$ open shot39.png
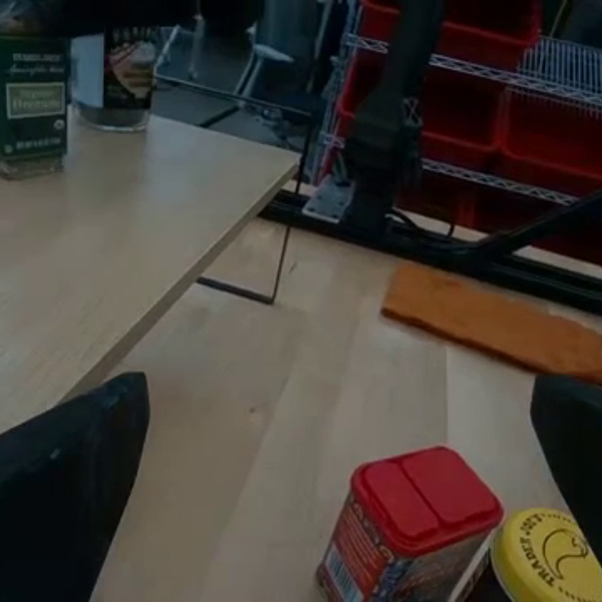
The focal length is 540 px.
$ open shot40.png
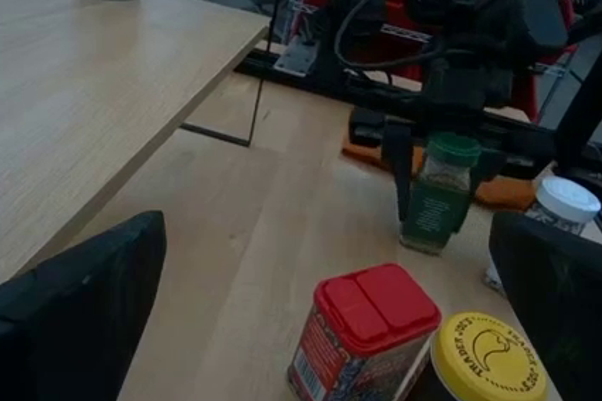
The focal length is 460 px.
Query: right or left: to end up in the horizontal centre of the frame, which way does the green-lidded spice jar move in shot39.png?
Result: right
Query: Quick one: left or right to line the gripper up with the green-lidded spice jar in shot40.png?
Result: right
